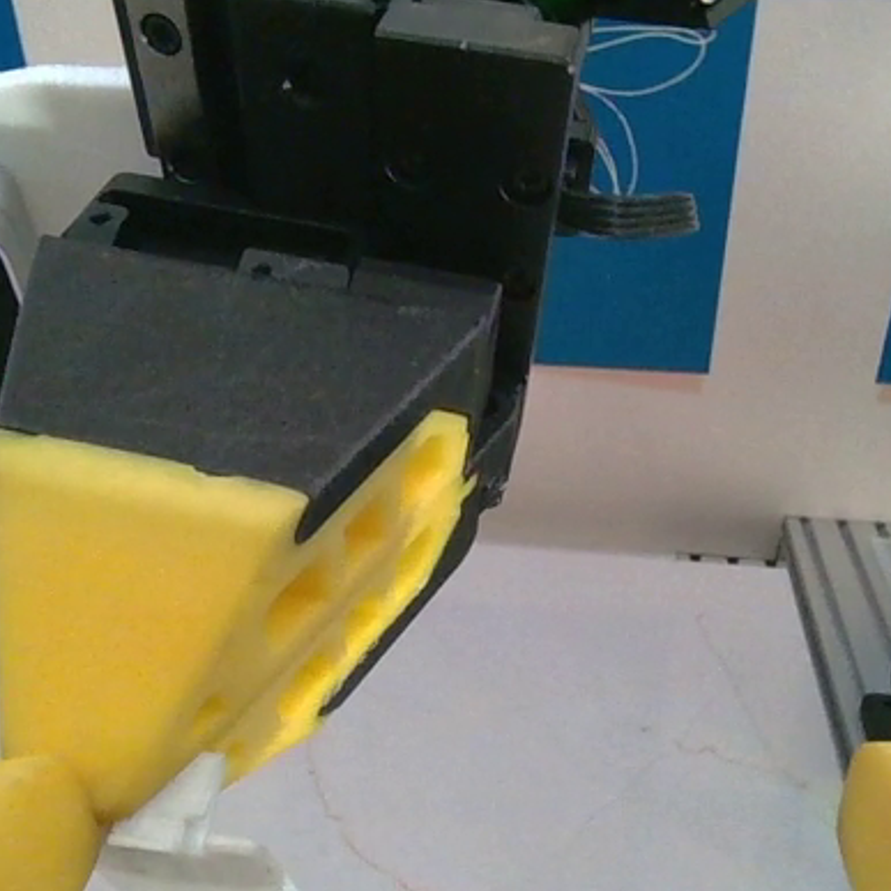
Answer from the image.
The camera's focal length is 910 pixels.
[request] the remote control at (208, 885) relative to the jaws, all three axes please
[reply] 2.6cm left; 1.3cm down; 0.1cm back.
